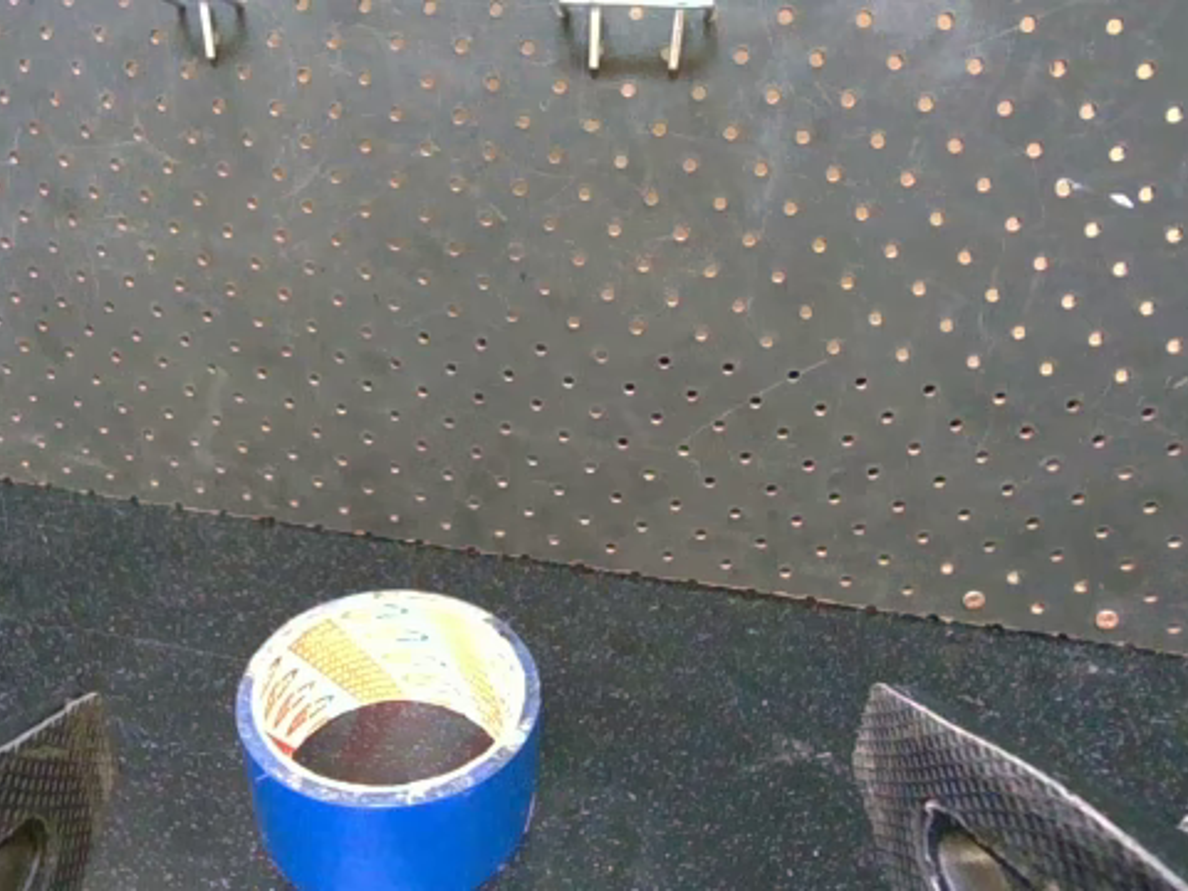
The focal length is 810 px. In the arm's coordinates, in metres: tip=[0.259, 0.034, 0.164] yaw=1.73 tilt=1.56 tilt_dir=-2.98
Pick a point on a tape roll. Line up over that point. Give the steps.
Tape roll: pixel (394, 676)
Going straight down, the gripper lands: below the image
Offset right in the image ≈ -0.032 m
Offset up in the image ≈ 0.147 m
Image right, in the arm's axes = (cos(yaw), sin(yaw)) = (cos(1.73), sin(1.73)) = (-0.159, 0.987)
Image up, in the arm's axes = (-sin(yaw), cos(yaw)) = (-0.987, -0.159)
Move = offset right × image right + offset up × image up = -0.032 × (-0.159, 0.987) + 0.147 × (-0.987, -0.159) = (-0.140, -0.055) m
New position = tip + move = (0.259, 0.034) + (-0.140, -0.055) = (0.119, -0.021) m
Length of the move = √((-0.140)² + (-0.055)²) = 0.150 m
Lined up to begin with (within 0.02 m)? 0.150 ≥ 0.02, so no
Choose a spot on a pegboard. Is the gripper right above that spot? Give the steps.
Pegboard: pixel (790, 320)
Going straight down, the gripper lands: below the image
Offset right in the image ≈ 0.116 m
Offset up in the image ≈ 0.230 m
Image right, in the arm's axes = (cos(yaw), sin(yaw)) = (cos(1.73), sin(1.73)) = (-0.159, 0.987)
Image up, in the arm's axes = (-sin(yaw), cos(yaw)) = (-0.987, -0.159)
Move = offset right × image right + offset up × image up = 0.116 × (-0.159, 0.987) + 0.230 × (-0.987, -0.159) = (-0.245, 0.078) m
New position = tip + move = (0.259, 0.034) + (-0.245, 0.078) = (0.014, 0.112) m
Length of the move = √((-0.245)² + 0.078²) = 0.257 m
Lined up (within 0.02 m)? 0.257 ≥ 0.02, so no
